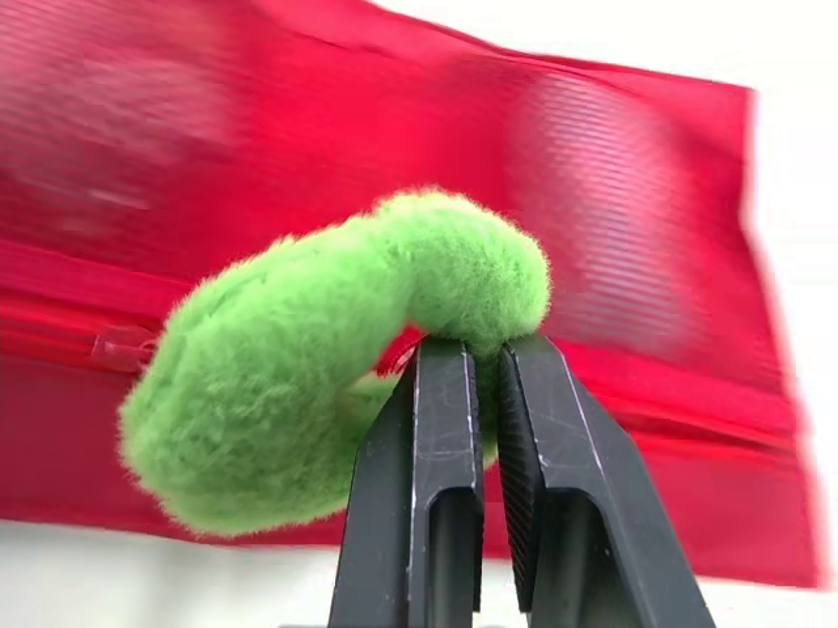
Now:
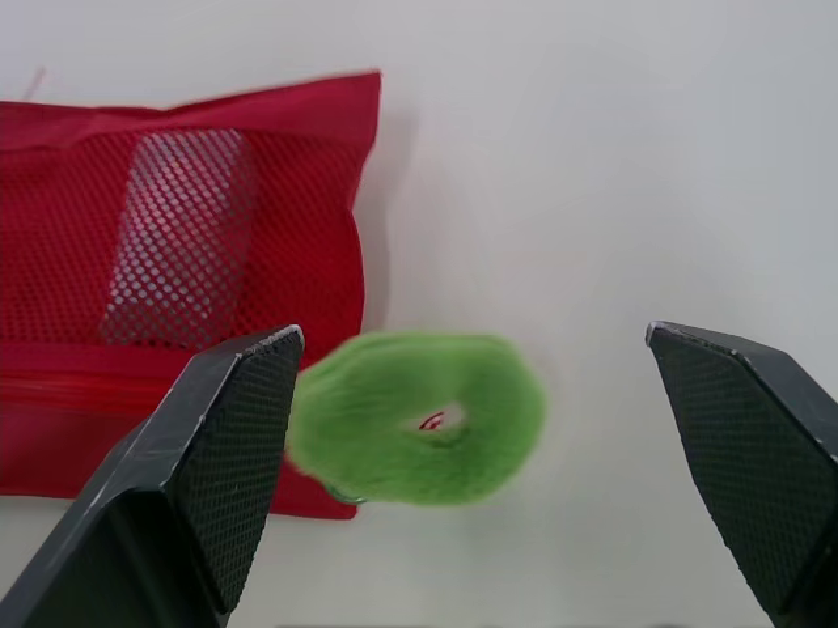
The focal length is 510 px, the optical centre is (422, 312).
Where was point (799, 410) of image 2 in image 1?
on the gripper
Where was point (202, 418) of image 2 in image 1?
on the gripper
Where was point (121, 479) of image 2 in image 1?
on the gripper
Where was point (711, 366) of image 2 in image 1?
on the gripper
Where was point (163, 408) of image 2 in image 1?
on the gripper
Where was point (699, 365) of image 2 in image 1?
on the gripper
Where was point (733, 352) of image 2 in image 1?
on the gripper
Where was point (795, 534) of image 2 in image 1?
on the gripper
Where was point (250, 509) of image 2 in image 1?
on the gripper
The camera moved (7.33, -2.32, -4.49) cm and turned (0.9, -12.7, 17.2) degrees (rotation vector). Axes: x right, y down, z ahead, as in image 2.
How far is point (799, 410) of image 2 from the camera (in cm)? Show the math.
Same point in image 1: it moves with the camera, so can't triangulate
Estimated depth ≈ 6.3 cm
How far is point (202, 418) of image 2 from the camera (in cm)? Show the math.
Same point in image 1: it moves with the camera, so can't triangulate
Estimated depth ≈ 6.2 cm
